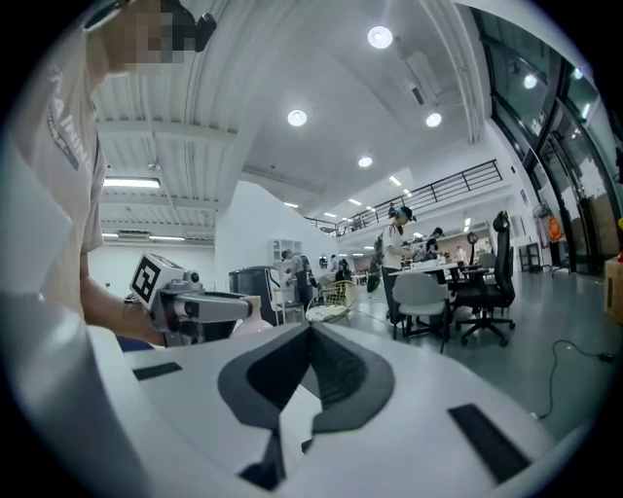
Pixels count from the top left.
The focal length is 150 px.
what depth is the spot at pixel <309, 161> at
5.701 metres
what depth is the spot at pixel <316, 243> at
4.998 metres
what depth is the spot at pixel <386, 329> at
1.733 metres
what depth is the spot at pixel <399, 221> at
1.728 metres
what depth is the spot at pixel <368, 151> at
5.146 metres
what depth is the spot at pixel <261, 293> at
2.339 metres
